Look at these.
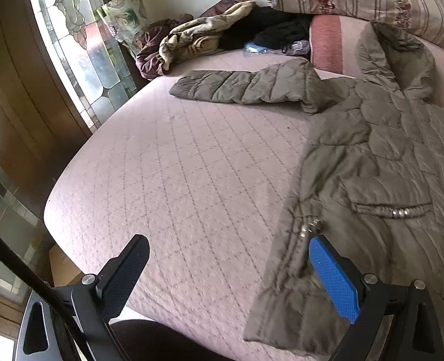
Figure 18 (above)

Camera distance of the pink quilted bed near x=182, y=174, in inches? 12
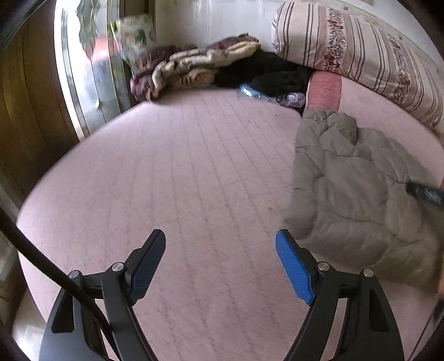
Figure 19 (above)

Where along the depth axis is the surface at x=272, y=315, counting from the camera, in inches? 5
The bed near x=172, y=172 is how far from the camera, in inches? 11
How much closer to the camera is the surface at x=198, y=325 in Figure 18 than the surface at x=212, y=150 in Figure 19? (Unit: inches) 6
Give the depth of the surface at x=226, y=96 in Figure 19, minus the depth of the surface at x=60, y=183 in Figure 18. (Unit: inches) 5
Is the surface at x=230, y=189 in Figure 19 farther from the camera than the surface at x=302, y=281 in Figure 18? Yes.
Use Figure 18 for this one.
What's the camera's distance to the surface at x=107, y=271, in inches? 3
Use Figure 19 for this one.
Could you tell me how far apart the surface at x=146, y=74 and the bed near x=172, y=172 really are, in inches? 22
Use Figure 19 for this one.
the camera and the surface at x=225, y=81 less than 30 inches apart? Yes.
